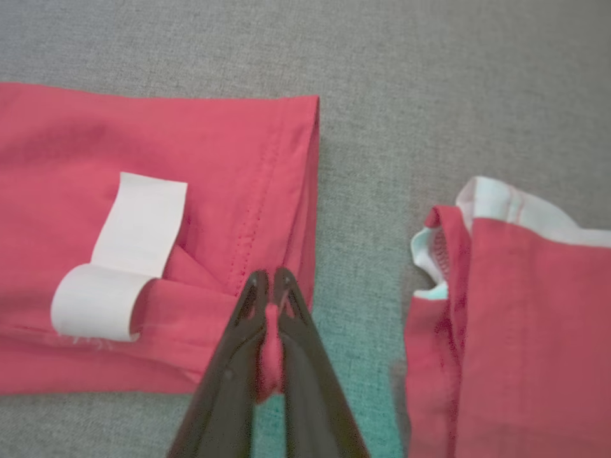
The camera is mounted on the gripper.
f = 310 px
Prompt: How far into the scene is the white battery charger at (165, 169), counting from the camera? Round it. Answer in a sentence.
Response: This image doesn't seem to have a white battery charger in it.

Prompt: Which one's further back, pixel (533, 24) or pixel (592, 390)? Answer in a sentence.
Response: Pixel (533, 24) is farther.

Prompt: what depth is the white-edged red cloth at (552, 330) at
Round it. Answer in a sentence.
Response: That's 4 in.

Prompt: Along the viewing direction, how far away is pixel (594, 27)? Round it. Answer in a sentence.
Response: The depth is 8 in.

